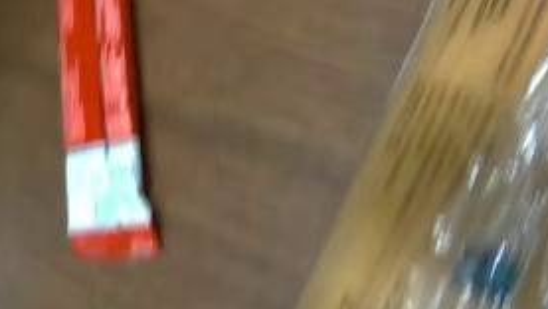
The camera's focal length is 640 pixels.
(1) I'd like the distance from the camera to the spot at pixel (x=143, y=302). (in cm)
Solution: 19.4 centimeters
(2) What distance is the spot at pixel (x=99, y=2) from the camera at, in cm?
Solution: 19.7 centimeters
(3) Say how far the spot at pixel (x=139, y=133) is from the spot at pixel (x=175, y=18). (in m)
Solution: 0.037 meters
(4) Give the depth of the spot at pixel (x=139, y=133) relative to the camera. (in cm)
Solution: 19.8 centimeters
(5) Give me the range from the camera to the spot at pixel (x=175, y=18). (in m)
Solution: 0.196 meters
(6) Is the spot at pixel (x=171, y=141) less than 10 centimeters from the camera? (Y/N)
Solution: N
